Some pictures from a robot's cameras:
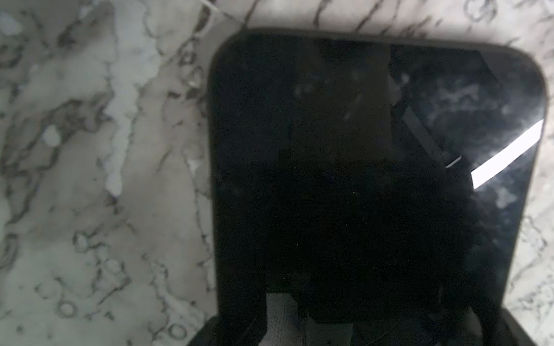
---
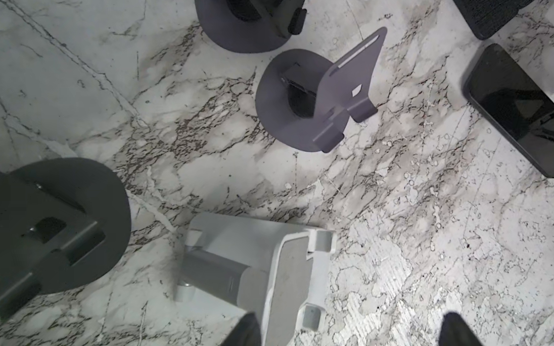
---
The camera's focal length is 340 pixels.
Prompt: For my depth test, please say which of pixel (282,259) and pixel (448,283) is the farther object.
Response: pixel (448,283)

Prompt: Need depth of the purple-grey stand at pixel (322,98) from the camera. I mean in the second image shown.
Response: about 20.9 cm

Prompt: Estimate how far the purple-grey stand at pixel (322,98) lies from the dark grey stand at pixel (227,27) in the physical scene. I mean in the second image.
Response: about 12.7 cm

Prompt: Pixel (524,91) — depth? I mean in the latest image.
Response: about 31.7 cm

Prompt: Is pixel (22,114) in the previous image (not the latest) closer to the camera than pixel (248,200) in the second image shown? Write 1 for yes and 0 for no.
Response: 1

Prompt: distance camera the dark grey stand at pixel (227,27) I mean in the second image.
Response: about 29.0 cm

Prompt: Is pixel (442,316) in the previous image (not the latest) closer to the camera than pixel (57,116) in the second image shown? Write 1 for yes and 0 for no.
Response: 1

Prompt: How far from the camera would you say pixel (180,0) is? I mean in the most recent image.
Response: about 28.7 cm

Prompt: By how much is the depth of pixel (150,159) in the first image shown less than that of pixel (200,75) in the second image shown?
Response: 19.6 cm

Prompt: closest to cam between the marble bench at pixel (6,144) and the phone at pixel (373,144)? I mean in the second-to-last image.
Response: the phone

